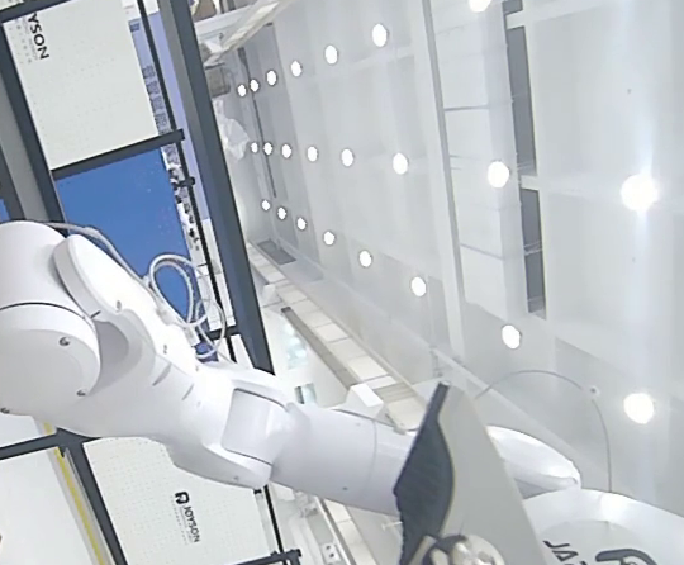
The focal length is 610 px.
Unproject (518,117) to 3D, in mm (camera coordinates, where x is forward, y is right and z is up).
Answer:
(5661, 1349, 1296)

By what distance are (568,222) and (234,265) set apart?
15.836 feet

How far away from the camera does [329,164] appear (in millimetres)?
7298

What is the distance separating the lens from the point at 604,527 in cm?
44.1

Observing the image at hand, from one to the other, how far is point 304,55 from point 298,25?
30.9cm

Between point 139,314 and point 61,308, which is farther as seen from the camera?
point 139,314

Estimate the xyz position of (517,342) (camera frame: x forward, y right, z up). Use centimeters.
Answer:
(614.2, 153.1, -55.9)

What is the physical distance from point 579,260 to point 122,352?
554.8 centimetres

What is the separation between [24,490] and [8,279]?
9.001 ft

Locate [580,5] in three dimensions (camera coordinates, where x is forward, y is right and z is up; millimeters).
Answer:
(5063, 1594, 1896)

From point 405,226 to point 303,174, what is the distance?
1385 mm

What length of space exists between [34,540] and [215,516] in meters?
1.118

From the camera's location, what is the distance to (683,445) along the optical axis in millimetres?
5235

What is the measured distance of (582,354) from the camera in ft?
18.629

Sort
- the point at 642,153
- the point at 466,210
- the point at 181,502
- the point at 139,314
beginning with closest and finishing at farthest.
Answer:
1. the point at 139,314
2. the point at 181,502
3. the point at 642,153
4. the point at 466,210

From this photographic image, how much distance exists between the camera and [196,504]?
10.717 ft

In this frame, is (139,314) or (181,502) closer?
(139,314)

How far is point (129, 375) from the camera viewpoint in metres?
0.334

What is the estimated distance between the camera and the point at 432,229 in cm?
643.0

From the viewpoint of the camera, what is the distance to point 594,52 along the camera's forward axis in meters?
5.092

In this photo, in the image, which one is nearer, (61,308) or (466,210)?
(61,308)

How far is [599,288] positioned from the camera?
5470 millimetres

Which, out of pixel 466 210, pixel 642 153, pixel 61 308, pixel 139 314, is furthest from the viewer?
pixel 466 210
